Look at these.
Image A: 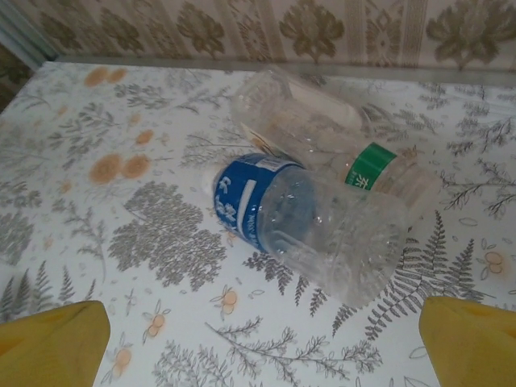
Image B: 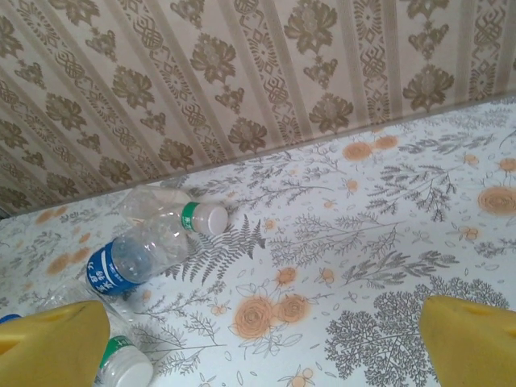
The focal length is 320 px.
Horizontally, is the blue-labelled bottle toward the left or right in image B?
left
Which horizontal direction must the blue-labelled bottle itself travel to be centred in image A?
left
